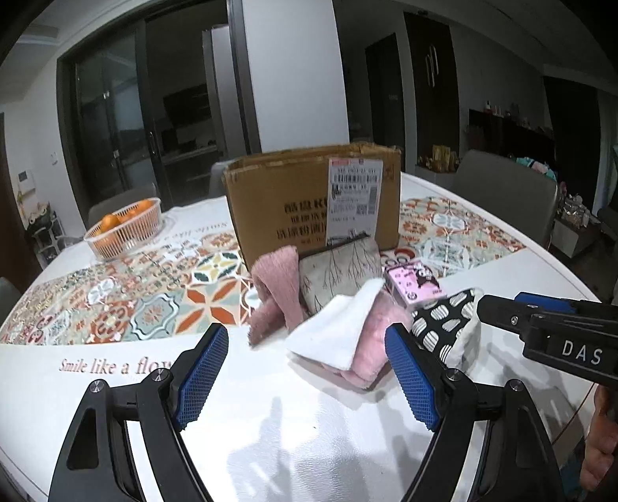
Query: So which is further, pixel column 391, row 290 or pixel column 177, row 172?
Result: Pixel column 177, row 172.
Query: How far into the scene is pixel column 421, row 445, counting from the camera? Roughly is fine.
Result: Around 13 cm.
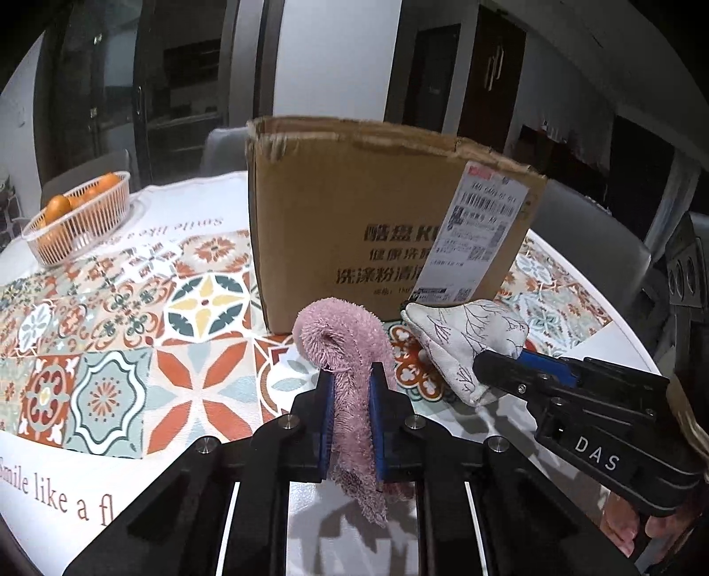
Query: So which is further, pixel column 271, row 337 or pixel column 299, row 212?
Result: Pixel column 271, row 337.
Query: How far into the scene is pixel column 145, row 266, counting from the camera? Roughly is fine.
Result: Around 26 cm.
